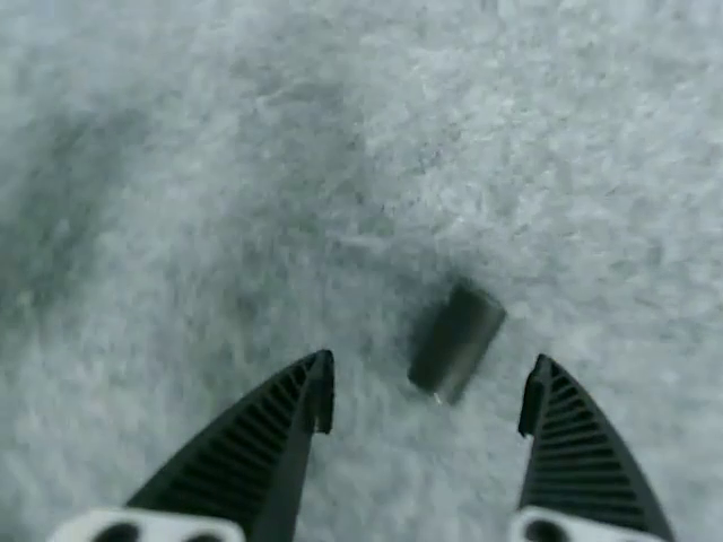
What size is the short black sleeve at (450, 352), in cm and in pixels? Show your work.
Physical span: about 3.4 cm
Edges: (429, 392), (484, 292)
Span in pixels = sqrt((484 - 429)^2 + (392 - 292)^2) = 114 px
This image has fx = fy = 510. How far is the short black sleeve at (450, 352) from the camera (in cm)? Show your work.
Distance from the camera = focal length * physical span / span in pixels = 510 * 3.4 / 114 = 15.2 cm
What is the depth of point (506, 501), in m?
0.15
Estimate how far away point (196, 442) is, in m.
0.09
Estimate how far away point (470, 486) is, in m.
0.15
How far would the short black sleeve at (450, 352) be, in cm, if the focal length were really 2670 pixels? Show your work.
Distance from the camera = focal length * physical span / span in pixels = 2670 * 3.4 / 114 = 79.6 cm
